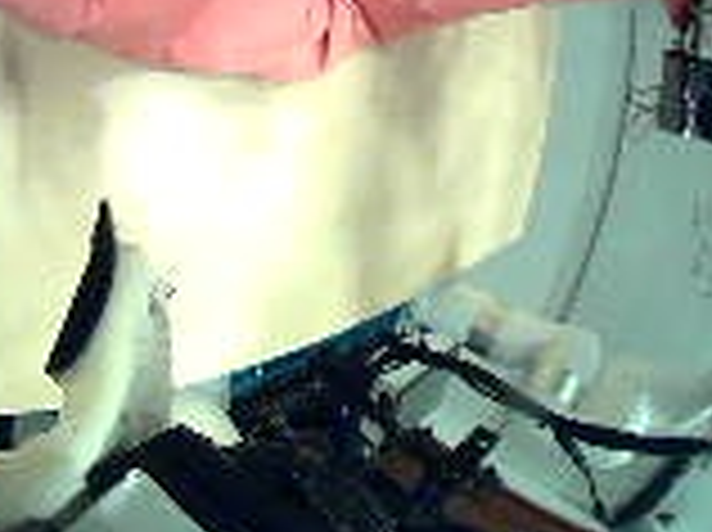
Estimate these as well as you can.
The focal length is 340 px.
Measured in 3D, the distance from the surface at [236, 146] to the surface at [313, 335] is 247mm.
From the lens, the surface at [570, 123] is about 1029mm away.
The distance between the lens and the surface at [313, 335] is 406mm.
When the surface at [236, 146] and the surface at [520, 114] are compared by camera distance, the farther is the surface at [520, 114].
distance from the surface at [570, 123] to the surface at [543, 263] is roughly 516mm
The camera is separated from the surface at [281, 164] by 260mm.
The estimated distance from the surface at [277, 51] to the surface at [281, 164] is 93mm.
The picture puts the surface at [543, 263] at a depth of 1273mm.
